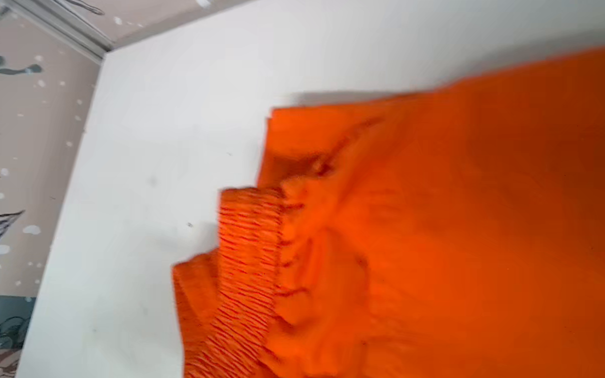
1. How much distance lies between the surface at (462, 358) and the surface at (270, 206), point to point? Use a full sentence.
In the real scene, the surface at (462, 358) and the surface at (270, 206) are separated by 14.2 centimeters, point to point.
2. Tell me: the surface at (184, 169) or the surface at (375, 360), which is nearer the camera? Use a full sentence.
Weighing the surface at (184, 169) against the surface at (375, 360) for camera distance, the nearer is the surface at (375, 360).
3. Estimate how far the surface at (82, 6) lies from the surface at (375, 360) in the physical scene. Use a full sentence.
The vector from the surface at (375, 360) to the surface at (82, 6) has a length of 64.6 centimeters.
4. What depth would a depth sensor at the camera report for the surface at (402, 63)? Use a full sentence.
By my estimate, the surface at (402, 63) is 29.7 centimeters from the camera.
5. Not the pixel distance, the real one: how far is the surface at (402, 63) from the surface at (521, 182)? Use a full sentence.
As the crow flies, the surface at (402, 63) to the surface at (521, 182) is 12.9 centimeters.
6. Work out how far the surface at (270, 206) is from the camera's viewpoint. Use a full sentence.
The distance from the camera to the surface at (270, 206) is 24.7 centimeters.
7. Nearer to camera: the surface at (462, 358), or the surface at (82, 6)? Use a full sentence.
Of the surface at (82, 6) and the surface at (462, 358), the one nearer the lens is the surface at (462, 358).
